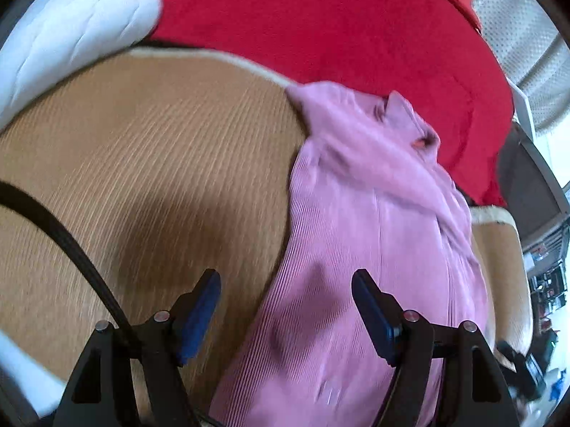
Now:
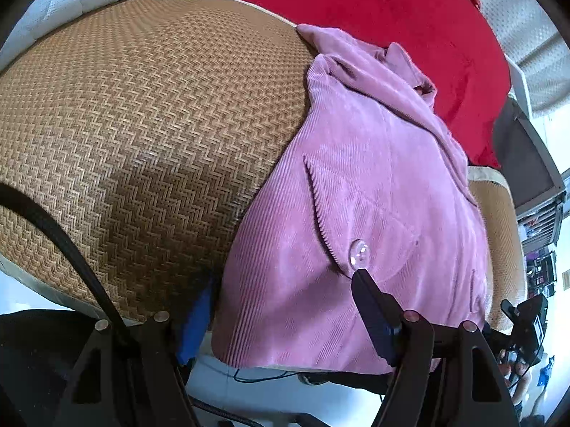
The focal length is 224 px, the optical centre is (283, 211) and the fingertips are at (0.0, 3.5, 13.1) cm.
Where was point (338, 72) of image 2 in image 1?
[328, 162]
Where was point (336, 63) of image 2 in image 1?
[327, 151]
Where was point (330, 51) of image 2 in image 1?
[320, 130]
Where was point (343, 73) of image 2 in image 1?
[334, 164]
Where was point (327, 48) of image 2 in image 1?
[317, 125]
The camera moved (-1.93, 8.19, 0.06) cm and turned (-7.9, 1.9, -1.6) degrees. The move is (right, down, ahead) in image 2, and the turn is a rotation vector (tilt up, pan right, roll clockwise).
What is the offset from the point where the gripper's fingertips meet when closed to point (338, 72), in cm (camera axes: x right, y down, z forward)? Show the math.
Match in image 1: (328, 162)
Lens distortion: too large to triangulate
Depth by eye: about 19.8 cm
Right of the camera: about 5.8 cm
Down from the camera: about -14.7 cm
Offset = (right, down, depth) - fingertips = (5.8, -14.7, 19.8) - (0.0, 3.5, 13.1) = (5.8, -18.2, 6.7) cm
Would the fingertips close on that exact spot? no
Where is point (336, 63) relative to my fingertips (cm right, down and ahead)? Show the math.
Match in image 1: (327, 151)
Lens distortion: too large to triangulate
Depth by eye: about 19.8 cm
Right of the camera: about 5.7 cm
Down from the camera: about -15.9 cm
Offset = (right, down, depth) - fingertips = (5.7, -15.9, 19.8) - (0.0, 3.5, 13.1) = (5.7, -19.4, 6.7) cm
Would the fingertips close on that exact spot? no
